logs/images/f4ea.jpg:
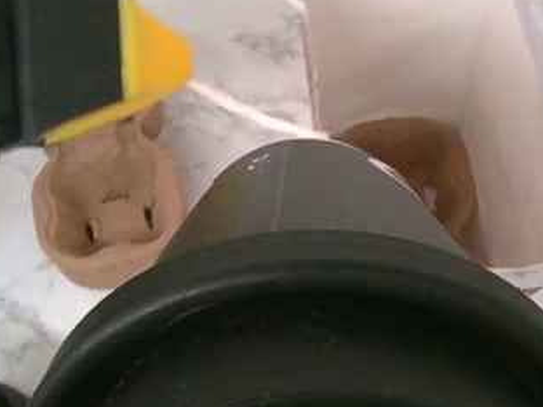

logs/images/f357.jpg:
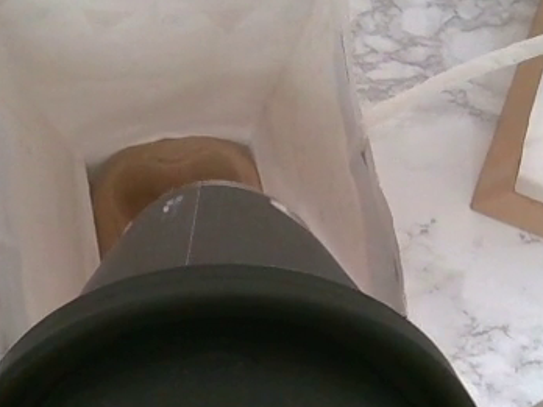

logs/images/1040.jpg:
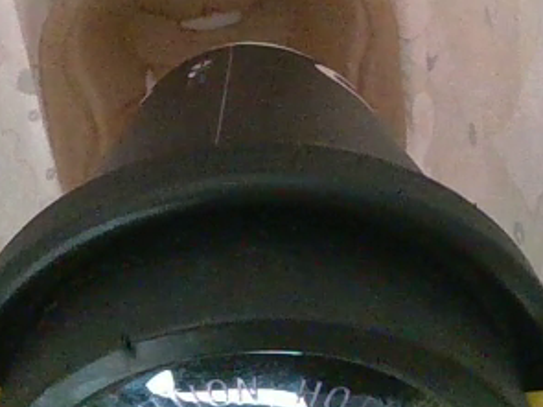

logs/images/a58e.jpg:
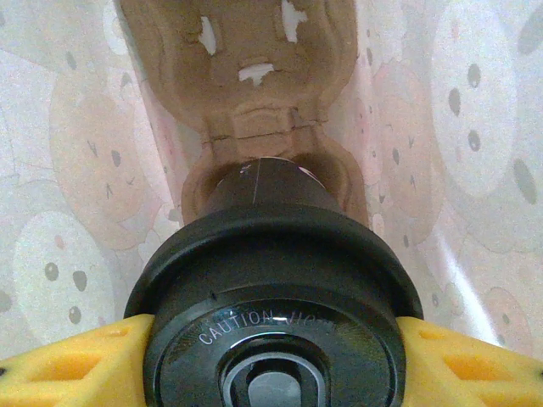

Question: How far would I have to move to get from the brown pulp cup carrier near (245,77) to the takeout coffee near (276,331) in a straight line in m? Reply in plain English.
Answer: Looks like 0.137 metres.

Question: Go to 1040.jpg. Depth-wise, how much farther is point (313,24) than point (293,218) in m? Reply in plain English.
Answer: 0.105 metres more distance.

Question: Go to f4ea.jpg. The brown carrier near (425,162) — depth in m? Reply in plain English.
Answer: About 0.535 metres.

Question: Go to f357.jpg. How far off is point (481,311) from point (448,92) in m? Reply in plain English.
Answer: Estimated: 0.162 metres.

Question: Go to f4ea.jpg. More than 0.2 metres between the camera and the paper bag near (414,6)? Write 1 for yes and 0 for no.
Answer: 1

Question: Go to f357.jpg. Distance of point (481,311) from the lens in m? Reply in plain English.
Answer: It's 0.447 metres away.

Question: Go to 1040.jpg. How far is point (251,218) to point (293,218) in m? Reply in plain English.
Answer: roughly 0.005 metres

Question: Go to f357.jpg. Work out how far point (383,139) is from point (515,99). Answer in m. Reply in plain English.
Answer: Close to 0.094 metres.

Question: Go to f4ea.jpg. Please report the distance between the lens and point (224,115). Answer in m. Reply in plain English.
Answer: Roughly 0.629 metres.

